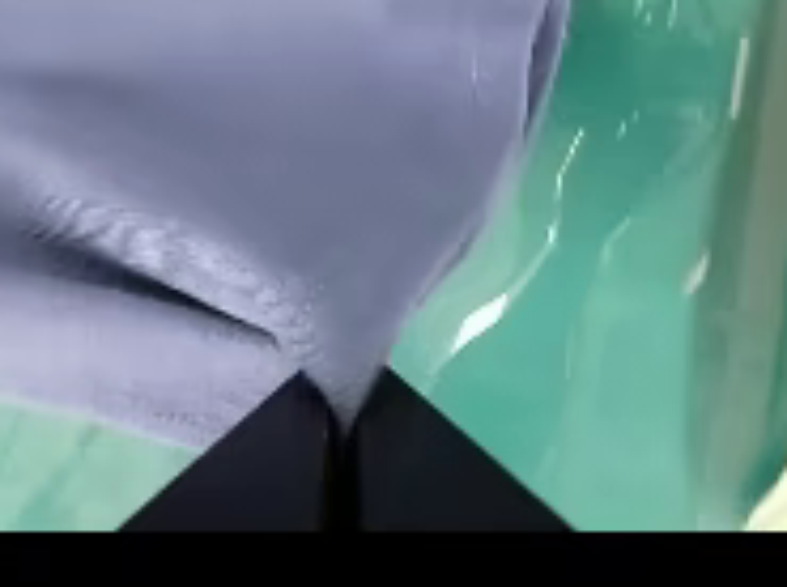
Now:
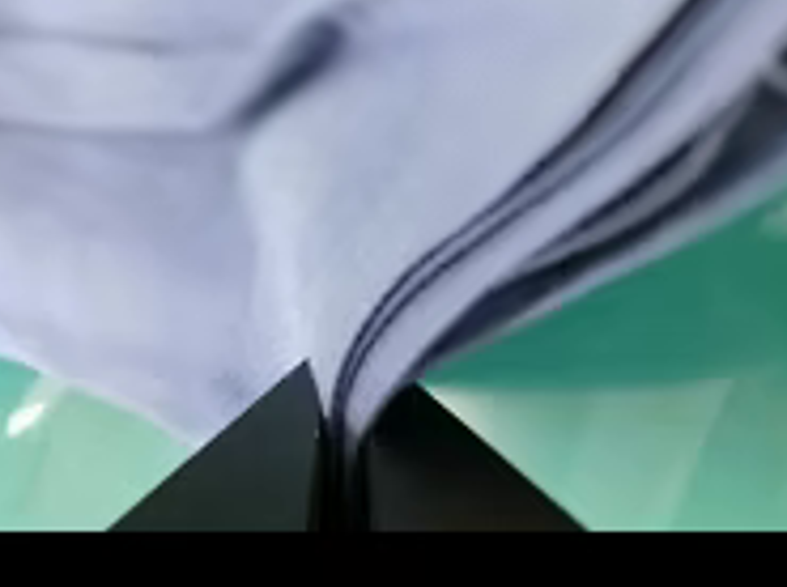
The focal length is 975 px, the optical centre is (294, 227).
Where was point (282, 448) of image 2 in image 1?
on the gripper
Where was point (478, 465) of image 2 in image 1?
on the gripper
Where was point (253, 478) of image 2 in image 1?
on the gripper
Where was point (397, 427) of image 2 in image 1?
on the gripper
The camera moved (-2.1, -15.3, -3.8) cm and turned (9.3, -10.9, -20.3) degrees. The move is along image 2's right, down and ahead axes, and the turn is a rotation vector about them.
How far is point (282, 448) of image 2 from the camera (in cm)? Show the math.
Same point in image 1: it moves with the camera, so can't triangulate
Estimated depth ≈ 12.5 cm
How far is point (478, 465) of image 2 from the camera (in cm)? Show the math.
Same point in image 1: it moves with the camera, so can't triangulate
Estimated depth ≈ 12.1 cm
